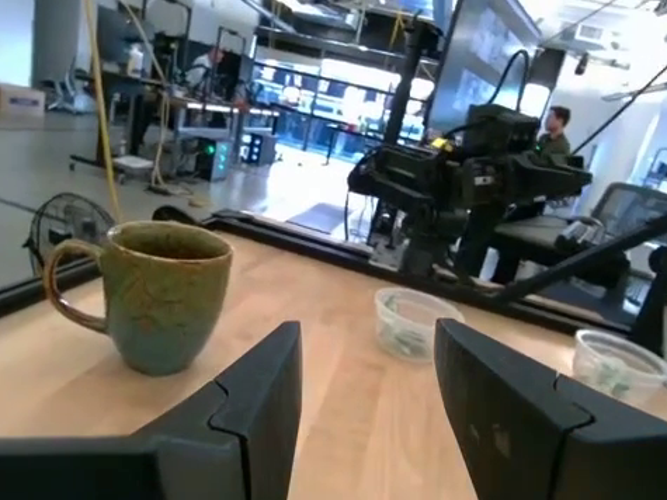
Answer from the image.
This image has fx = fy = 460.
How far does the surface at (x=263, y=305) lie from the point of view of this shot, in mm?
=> 579
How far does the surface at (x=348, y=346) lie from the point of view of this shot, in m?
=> 0.528
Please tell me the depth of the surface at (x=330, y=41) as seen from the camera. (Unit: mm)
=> 5291
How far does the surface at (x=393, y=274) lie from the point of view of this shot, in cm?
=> 78.0
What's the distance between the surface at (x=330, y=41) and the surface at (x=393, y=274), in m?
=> 5.142
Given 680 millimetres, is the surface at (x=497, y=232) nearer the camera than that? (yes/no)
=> No.
